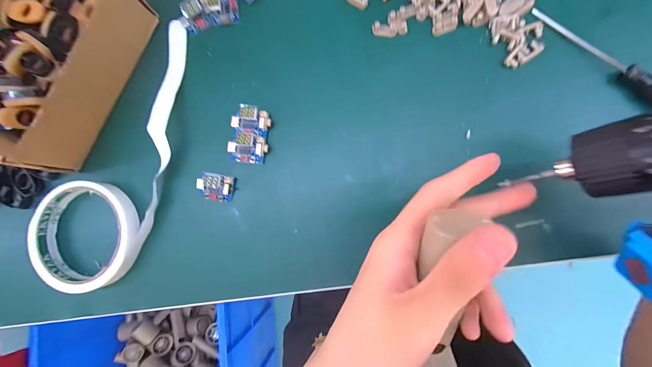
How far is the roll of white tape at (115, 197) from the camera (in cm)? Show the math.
Opposite edges: (187, 38), (28, 258)
Real size ~ 23.1 cm
Size in the image = sqrt((187 - 28)**2 + (258 - 38)**2) = 271 px
Focal length ~ 290 px
Distance = focal length * real size / size in the image = 290 * 23.1 / 271 = 24.7 cm
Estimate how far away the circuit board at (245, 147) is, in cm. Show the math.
Opposite edges: (227, 147), (268, 147)
Real size ~ 3.4 cm
Size in the image = 268 - 227 = 41 px
Distance = focal length * real size / size in the image = 290 * 3.4 / 41 = 24.0 cm
